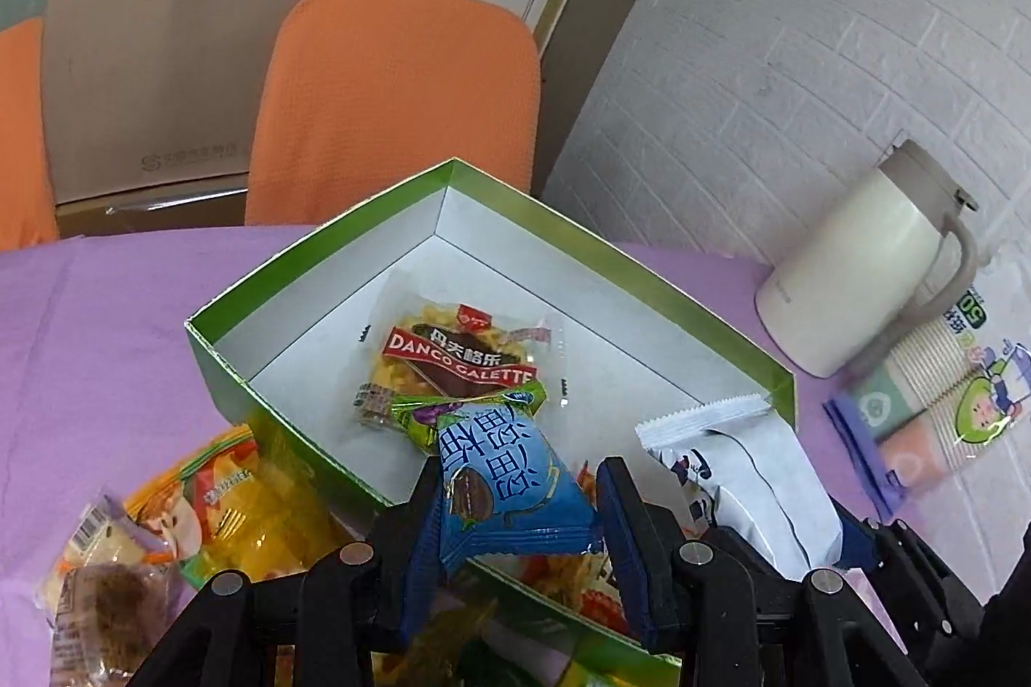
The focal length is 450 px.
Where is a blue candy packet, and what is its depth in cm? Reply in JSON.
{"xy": [509, 497], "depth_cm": 11.4}
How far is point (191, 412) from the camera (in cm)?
18.4
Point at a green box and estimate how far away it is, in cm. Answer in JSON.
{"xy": [275, 343], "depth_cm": 21.4}
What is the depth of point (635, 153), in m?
0.757
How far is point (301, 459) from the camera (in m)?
0.147
